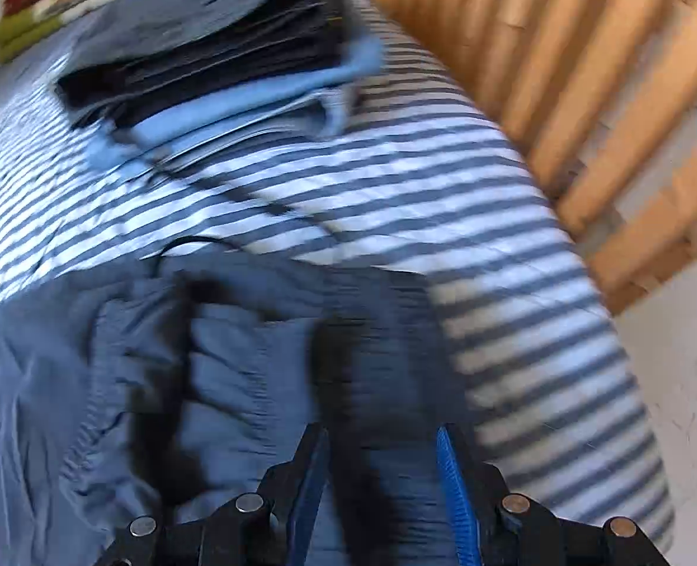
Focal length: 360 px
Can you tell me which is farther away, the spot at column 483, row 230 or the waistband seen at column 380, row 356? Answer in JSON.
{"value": "spot at column 483, row 230"}
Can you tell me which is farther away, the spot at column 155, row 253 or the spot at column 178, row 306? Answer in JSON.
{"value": "spot at column 155, row 253"}
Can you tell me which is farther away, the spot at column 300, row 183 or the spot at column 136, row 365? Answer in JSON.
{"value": "spot at column 300, row 183"}
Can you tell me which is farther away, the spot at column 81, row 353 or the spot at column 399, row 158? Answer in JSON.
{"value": "spot at column 399, row 158"}
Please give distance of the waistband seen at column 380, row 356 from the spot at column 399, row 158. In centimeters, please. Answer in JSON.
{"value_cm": 16.7}
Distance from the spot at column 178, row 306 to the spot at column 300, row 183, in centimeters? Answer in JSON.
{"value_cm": 12.4}
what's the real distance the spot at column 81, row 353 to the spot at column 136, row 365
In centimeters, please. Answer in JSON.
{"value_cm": 5.8}
